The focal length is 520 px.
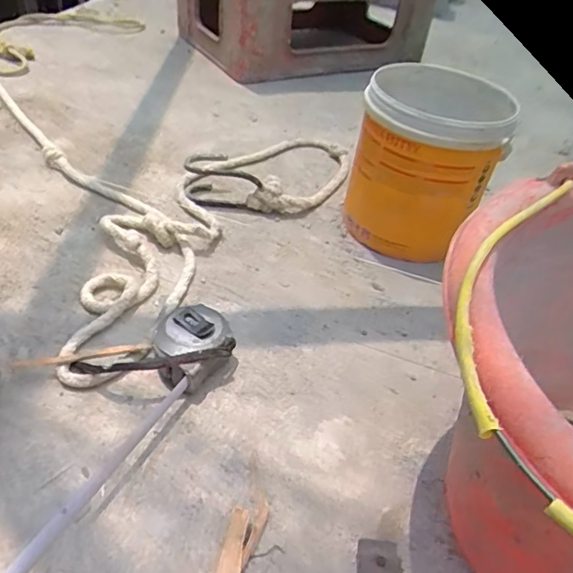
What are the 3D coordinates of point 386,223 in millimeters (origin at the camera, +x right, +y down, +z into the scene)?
(109, -68, 561)

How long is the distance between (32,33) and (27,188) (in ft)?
1.986

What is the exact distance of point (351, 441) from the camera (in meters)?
0.396

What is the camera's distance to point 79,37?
1.048 metres

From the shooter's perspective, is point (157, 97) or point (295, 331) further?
point (157, 97)

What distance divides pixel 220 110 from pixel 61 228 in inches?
15.74

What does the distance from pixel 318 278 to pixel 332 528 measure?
0.257 metres

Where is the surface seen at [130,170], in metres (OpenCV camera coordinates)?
(-0.201, -0.149, 0.662)

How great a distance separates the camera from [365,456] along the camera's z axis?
1.276 ft

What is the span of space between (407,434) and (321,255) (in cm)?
22.5

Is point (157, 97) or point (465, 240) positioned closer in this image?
point (465, 240)

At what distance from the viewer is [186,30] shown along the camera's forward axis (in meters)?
1.078

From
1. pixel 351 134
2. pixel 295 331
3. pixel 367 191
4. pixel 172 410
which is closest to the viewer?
pixel 172 410

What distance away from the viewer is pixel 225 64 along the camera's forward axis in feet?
3.117

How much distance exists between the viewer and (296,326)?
1.573ft

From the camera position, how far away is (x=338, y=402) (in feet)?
1.385

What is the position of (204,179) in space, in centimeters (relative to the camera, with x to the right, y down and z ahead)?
(-10.2, -13.3, 64.2)

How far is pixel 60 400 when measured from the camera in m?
0.397

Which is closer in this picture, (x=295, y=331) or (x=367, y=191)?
(x=295, y=331)

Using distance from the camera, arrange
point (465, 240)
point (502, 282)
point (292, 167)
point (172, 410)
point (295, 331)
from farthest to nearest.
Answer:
point (292, 167) → point (295, 331) → point (172, 410) → point (502, 282) → point (465, 240)

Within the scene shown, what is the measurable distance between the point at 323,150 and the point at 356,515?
52.6 cm

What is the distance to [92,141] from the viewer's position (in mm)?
710

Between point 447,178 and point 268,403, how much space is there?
28.3cm
